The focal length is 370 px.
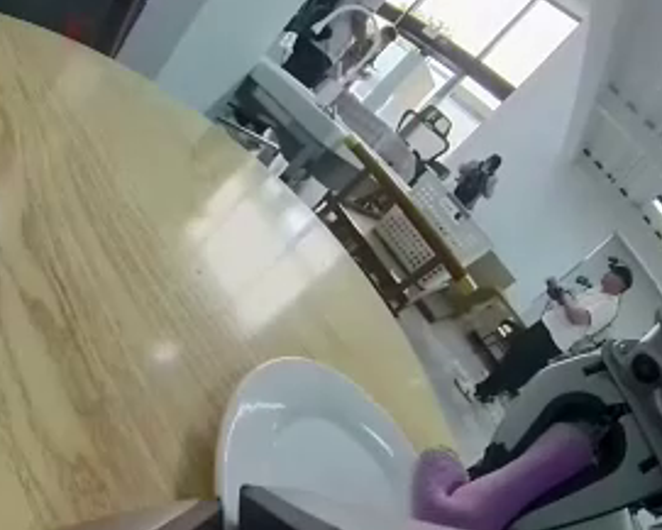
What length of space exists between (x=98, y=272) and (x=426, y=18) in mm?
7401

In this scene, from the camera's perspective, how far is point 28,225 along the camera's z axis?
4.70 inches

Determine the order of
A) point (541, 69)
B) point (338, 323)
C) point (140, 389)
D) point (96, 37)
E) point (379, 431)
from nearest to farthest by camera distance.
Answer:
point (140, 389), point (379, 431), point (338, 323), point (96, 37), point (541, 69)

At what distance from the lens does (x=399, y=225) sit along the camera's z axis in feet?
2.449

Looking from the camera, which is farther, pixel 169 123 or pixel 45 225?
pixel 169 123

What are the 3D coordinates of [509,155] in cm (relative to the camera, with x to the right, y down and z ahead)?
(255.5, -156.5, 523.3)

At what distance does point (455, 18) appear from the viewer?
18.893 feet

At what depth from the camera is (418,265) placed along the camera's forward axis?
724 mm

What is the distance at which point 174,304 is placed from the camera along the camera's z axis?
0.522 ft

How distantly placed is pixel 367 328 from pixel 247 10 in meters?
0.723

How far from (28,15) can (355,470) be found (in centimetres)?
115.9

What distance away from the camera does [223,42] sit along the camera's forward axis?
0.722 meters

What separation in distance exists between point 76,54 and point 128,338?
321 mm

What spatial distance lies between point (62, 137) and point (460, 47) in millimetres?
6969

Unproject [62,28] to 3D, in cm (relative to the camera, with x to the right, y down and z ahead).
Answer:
(-66.3, -66.2, 73.7)

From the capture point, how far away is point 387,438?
0.640ft

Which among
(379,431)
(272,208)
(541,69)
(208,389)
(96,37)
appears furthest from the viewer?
(541,69)

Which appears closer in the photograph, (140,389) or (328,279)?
(140,389)

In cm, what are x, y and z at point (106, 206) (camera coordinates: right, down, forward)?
(-11.4, -3.3, 16.8)

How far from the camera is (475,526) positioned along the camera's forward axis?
0.162 meters

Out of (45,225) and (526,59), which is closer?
(45,225)

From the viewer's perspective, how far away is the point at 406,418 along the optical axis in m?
0.259

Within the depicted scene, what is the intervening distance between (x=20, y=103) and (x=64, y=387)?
18.9 centimetres
